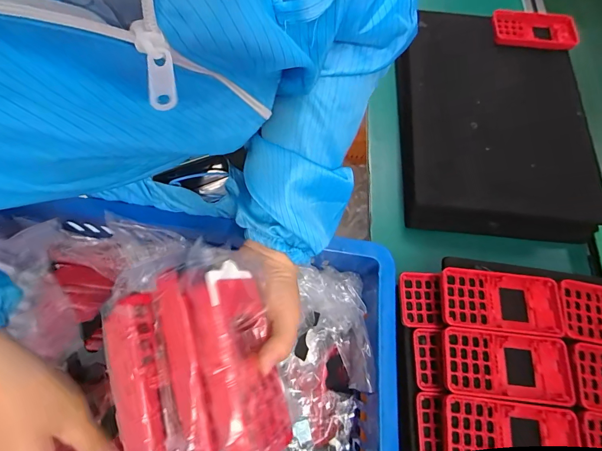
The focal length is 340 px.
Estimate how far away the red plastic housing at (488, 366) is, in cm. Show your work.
Endpoints: (442, 360), (572, 374)
Actual span ≈ 13.4 cm
Apparent span = √((572 − 442)² + (374 − 360)²) = 131 px
Distance from the camera = focal length × actual span / apparent span = 340 × 13.4 / 131 = 34.8 cm
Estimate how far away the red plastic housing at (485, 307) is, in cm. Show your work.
Endpoints: (440, 296), (560, 307)
Actual span ≈ 13.0 cm
Apparent span = √((560 − 440)² + (307 − 296)²) = 121 px
Distance from the camera = focal length × actual span / apparent span = 340 × 13.0 / 121 = 36.5 cm
